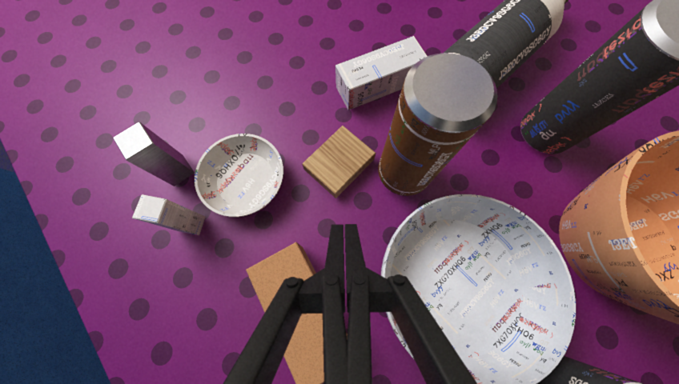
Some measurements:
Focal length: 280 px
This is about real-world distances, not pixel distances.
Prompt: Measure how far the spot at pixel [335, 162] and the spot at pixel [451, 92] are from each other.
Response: approx. 14 cm

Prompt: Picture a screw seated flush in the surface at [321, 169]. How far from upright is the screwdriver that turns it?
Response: approx. 0 degrees

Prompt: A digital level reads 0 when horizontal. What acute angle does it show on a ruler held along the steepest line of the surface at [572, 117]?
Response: approx. 90 degrees

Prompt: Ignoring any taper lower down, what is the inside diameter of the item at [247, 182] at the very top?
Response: approx. 8 cm

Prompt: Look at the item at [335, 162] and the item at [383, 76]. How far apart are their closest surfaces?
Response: approx. 3 cm

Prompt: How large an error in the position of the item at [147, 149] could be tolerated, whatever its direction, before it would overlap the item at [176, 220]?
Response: approx. 3 cm

